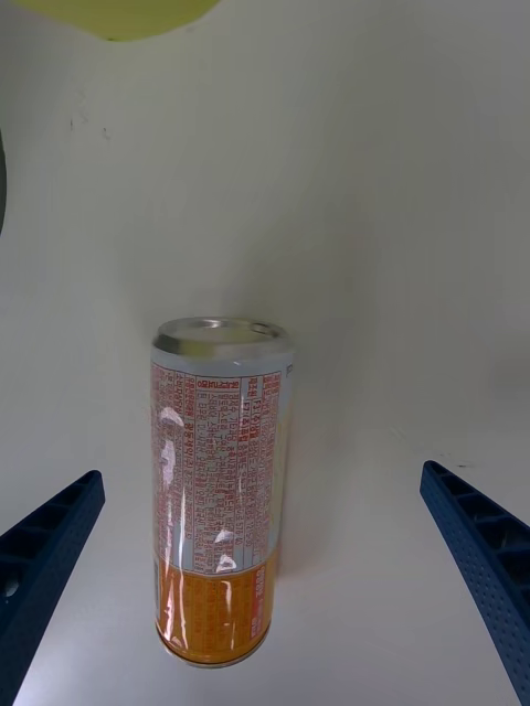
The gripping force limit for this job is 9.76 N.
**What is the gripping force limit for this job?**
9.76 N

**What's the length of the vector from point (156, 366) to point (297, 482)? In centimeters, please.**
8.5cm

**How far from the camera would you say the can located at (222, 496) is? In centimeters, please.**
15.0cm

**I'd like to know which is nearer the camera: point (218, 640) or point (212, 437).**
point (212, 437)

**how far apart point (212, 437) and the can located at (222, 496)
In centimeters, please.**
2.3cm

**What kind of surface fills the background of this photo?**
A plain, pale, smooth surface

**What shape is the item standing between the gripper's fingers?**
It is a tall, slim cylinder.

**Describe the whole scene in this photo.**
A drink can with small printed text stands on a pale surface between two dark blue gripper fingers. Part of a yellow-green object shows at the top edge, and a bit of something dark is at the left edge.

